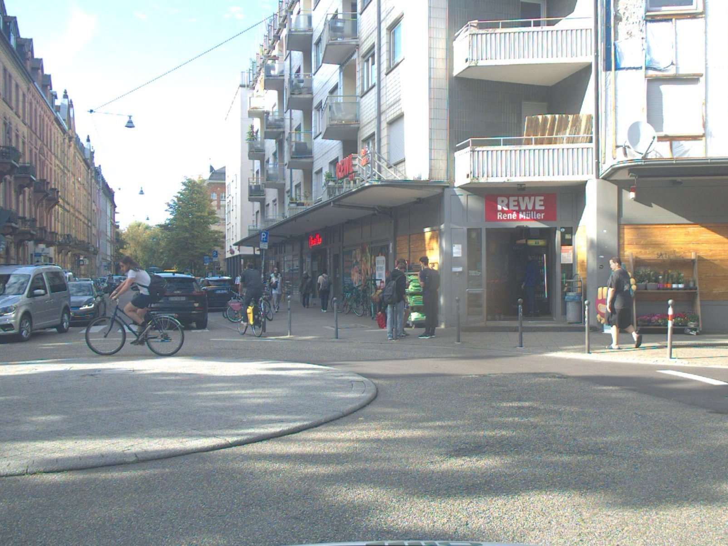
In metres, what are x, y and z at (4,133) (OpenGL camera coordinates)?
(-21.13, 7.82, -43.81)

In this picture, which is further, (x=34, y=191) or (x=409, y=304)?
(x=34, y=191)

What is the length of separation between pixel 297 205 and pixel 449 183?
15418 millimetres

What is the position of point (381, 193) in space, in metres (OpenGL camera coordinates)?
(0.49, 2.07, -19.89)

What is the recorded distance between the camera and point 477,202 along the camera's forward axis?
18.9 metres

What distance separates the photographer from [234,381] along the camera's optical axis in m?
9.43

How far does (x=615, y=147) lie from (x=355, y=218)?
471 inches

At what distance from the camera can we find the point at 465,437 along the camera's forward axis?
259 inches

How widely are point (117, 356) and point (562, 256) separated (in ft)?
35.9

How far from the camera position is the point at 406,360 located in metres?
12.2

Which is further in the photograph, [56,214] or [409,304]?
[56,214]

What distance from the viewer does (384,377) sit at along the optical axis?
10.4 metres

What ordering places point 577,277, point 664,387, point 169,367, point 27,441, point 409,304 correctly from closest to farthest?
point 27,441
point 664,387
point 169,367
point 409,304
point 577,277

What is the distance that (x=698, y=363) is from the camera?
1186 cm

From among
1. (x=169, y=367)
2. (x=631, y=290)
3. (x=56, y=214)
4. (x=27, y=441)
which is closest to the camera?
(x=27, y=441)

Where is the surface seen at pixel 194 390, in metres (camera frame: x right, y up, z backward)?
(-1.97, -1.30, -8.60)

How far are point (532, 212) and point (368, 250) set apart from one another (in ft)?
28.3

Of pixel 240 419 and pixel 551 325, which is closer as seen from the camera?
pixel 240 419

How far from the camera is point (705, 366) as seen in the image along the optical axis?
37.7ft

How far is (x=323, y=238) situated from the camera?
108ft

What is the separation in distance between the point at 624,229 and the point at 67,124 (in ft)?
239

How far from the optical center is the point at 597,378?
33.3 ft

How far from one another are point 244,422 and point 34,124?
5703 centimetres
